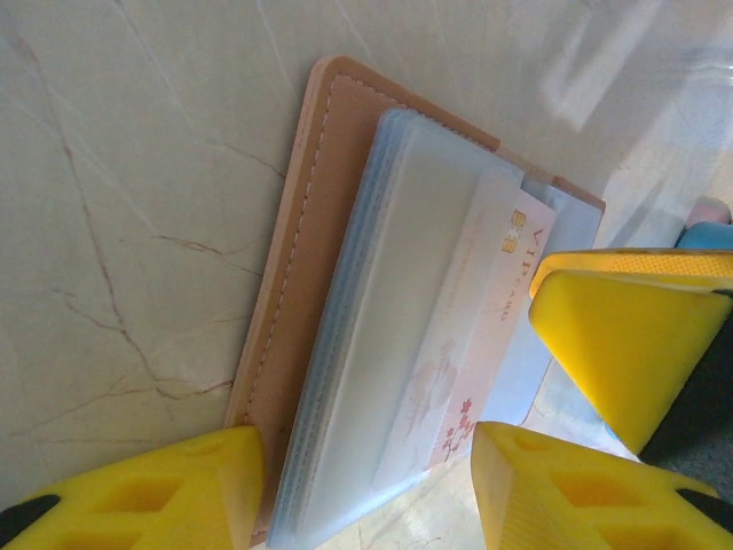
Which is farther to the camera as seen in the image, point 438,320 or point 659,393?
point 438,320

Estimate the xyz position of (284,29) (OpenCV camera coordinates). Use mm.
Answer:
(-12, -39, 71)

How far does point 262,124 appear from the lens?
74mm

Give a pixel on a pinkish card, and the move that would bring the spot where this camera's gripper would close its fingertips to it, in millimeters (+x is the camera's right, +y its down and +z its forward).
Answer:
[488, 332], offset (38, -18, 43)

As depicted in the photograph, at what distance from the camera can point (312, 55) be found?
0.076m

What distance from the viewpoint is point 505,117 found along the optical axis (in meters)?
0.123

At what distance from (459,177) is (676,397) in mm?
60

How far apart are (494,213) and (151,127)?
0.082m

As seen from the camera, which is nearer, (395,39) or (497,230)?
(395,39)

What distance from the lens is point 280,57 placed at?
72mm

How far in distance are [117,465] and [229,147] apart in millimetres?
54

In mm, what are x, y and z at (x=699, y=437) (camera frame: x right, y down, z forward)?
(63, 30, 82)

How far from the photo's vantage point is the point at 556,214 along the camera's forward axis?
5.86 inches

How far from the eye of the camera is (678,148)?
0.258m

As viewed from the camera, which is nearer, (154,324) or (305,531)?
(154,324)

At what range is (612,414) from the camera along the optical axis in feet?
0.308

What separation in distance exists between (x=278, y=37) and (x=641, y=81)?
0.178 meters

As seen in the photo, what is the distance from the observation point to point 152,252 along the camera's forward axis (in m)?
0.068
